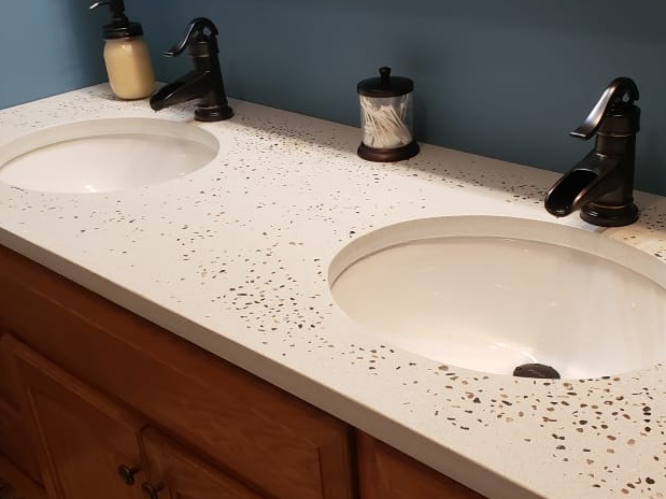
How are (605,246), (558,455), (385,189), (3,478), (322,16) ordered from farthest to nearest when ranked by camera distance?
(3,478) > (322,16) > (385,189) > (605,246) > (558,455)

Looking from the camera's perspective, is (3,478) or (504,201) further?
(3,478)

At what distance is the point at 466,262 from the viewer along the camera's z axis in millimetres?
1002

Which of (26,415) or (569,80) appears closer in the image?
(569,80)

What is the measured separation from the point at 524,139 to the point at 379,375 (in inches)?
21.1

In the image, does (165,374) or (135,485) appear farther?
(135,485)

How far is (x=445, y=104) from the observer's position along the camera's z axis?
1181 mm

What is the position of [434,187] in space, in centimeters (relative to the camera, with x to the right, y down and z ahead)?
(13, -8, 107)

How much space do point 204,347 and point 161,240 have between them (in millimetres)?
205

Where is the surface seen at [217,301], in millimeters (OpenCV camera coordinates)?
(-117, 54, 837)

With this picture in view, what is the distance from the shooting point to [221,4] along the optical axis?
1488 mm

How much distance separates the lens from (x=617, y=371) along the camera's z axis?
34.9 inches

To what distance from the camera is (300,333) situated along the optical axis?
0.76 metres

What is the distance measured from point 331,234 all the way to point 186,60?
0.82 meters

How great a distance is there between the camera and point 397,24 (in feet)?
3.95

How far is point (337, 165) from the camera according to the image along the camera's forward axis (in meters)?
1.17

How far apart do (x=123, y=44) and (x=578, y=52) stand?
2.85ft

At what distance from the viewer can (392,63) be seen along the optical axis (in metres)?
1.24

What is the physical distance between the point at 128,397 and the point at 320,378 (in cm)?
42

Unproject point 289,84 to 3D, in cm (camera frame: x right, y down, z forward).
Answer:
(-7, -28, 142)

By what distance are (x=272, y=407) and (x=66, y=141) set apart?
2.92 ft

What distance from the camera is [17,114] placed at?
5.11 feet

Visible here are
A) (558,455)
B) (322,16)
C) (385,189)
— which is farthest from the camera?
(322,16)
